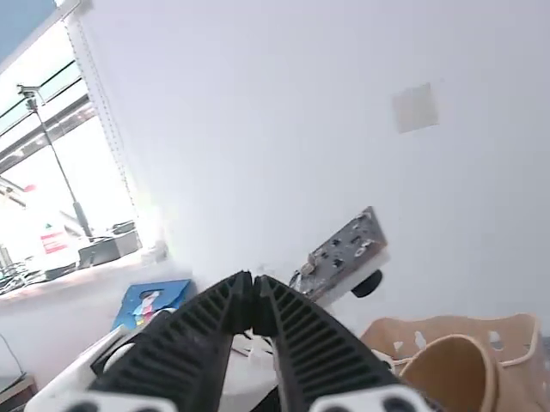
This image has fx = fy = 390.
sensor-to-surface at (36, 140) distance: 1.024 meters.
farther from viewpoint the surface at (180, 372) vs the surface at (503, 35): The surface at (503, 35).
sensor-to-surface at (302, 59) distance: 0.598 meters.
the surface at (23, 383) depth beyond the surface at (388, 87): 0.627 meters.
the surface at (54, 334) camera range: 1.063 meters.
